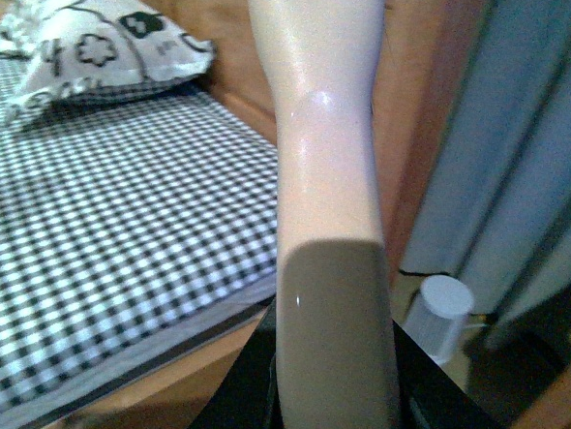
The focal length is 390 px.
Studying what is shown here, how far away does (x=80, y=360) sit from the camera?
0.397 m

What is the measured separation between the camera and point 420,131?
42.9cm

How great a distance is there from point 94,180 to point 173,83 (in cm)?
31.0

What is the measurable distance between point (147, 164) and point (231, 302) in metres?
0.311

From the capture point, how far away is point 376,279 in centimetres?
7.4

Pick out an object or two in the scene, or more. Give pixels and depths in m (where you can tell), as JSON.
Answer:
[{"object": "grey curtain", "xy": [523, 134]}, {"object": "long beige handle", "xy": [325, 134], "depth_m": 0.085}]

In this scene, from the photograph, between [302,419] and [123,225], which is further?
[123,225]

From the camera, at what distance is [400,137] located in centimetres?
43.1

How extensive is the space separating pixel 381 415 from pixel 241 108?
0.767 meters

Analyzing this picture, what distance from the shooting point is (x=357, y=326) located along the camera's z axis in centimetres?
6.9

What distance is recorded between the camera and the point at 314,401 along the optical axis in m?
0.066

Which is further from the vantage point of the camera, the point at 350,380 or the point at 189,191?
the point at 189,191

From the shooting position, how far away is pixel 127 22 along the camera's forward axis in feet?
2.482

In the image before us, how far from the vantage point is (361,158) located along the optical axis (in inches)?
3.32

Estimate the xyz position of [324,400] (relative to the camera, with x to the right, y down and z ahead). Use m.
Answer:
(0.007, 0.032, 0.066)

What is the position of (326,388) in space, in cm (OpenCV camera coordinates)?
(0.7, 3.0, 6.6)

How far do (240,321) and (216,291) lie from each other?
0.149 feet

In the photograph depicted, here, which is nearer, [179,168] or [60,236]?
[60,236]
